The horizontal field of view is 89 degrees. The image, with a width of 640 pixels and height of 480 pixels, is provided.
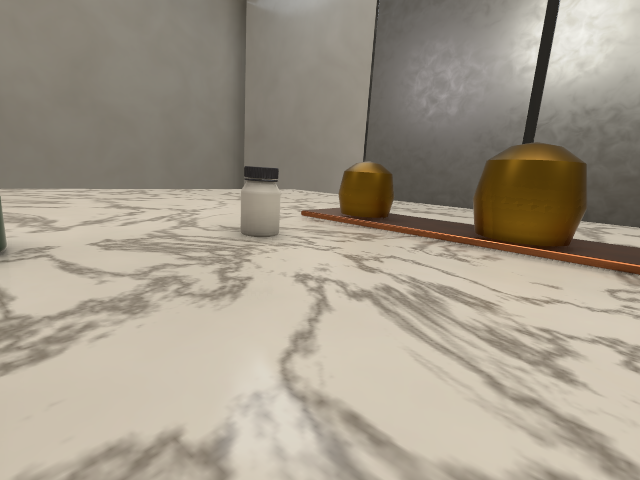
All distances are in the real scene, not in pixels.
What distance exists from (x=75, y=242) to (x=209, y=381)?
0.987 feet

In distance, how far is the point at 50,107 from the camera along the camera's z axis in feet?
6.072

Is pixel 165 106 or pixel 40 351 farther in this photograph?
pixel 165 106

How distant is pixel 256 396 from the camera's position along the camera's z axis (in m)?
0.129

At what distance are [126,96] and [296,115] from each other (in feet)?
3.646

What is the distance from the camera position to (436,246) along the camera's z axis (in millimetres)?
442

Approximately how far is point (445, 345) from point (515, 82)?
1703 mm

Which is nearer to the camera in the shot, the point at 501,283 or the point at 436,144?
the point at 501,283

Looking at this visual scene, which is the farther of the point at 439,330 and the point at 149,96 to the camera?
the point at 149,96

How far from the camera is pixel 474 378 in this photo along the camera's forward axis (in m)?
0.150

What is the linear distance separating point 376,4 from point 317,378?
7.285 ft

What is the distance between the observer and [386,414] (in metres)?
0.124

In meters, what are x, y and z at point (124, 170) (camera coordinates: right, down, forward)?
(-1.315, -0.467, 2.200)

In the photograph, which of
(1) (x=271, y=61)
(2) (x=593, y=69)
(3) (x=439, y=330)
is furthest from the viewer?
(1) (x=271, y=61)

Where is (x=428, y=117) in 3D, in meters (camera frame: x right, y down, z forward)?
(0.573, -0.647, 1.727)

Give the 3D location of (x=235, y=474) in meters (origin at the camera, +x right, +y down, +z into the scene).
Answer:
(-0.025, 0.069, 0.096)

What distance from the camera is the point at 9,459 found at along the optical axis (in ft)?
0.315

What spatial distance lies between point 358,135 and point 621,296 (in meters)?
1.868

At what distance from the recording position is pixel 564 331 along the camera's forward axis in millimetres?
205

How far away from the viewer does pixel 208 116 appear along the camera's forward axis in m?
2.598

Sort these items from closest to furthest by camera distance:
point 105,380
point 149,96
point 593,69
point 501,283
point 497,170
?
point 105,380
point 501,283
point 497,170
point 593,69
point 149,96

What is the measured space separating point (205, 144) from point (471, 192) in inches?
79.23

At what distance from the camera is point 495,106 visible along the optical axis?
152.8 cm
